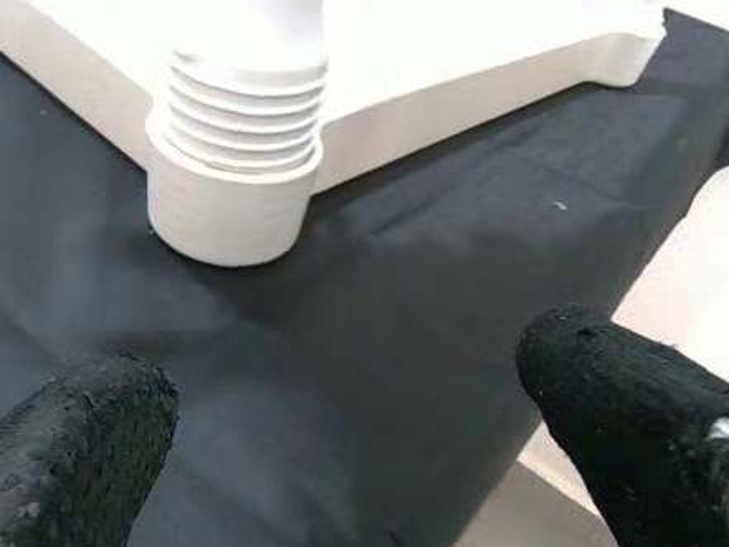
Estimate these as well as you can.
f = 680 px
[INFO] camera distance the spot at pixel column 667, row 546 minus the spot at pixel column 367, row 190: -0.198 m
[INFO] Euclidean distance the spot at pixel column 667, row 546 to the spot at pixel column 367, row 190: 0.210 m
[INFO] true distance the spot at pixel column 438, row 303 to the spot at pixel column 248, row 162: 0.080 m
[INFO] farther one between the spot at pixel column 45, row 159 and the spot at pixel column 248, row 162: the spot at pixel column 45, row 159
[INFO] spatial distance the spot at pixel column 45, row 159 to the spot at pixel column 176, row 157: 0.064 m
